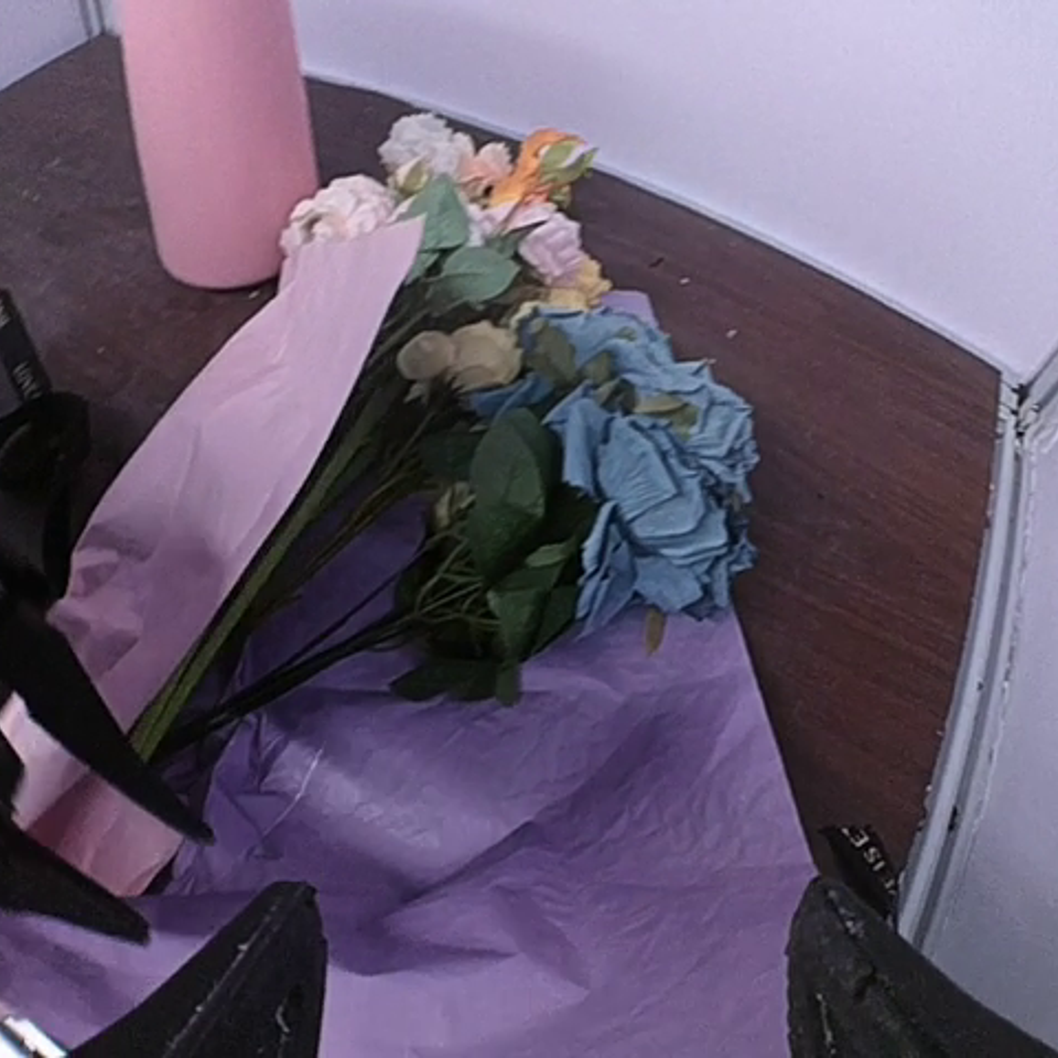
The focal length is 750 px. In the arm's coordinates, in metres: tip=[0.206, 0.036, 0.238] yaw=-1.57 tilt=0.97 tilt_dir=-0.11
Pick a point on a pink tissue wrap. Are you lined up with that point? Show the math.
Pink tissue wrap: at (230, 497)
Spot straight below the gripper: (486, 930)
Error right in the image ≈ -0.098 m
Error up in the image ≈ 0.141 m
Image right, in the arm's axes = (cos(yaw), sin(yaw)) = (cos(-1.57), sin(-1.57)) = (0.001, -1.000)
Image up, in the arm's axes = (-sin(yaw), cos(yaw)) = (1.000, 0.001)
Move = error right × image right + error up × image up = -0.098 × (0.001, -1.000) + 0.141 × (1.000, 0.001) = (0.141, 0.098) m
Target = tip + move = (0.206, 0.036) + (0.141, 0.098) = (0.347, 0.134) m
Distance to move = √(0.141² + 0.098²) = 0.172 m
Lined up (within 0.02 m)? 0.172 ≥ 0.02, so no
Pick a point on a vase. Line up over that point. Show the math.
Vase: at (219, 111)
Spot straight below the gripper: (486, 930)
Error right in the image ≈ -0.168 m
Error up in the image ≈ 0.382 m
Image right, in the arm's axes = (cos(yaw), sin(yaw)) = (cos(-1.57), sin(-1.57)) = (0.001, -1.000)
Image up, in the arm's axes = (-sin(yaw), cos(yaw)) = (1.000, 0.001)
Move = error right × image right + error up × image up = -0.168 × (0.001, -1.000) + 0.382 × (1.000, 0.001) = (0.382, 0.168) m
Target = tip + move = (0.206, 0.036) + (0.382, 0.168) = (0.588, 0.204) m
Distance to move = √(0.382² + 0.168²) = 0.417 m
Lined up before moving (within 0.02 m)? 0.417 ≥ 0.02, so no
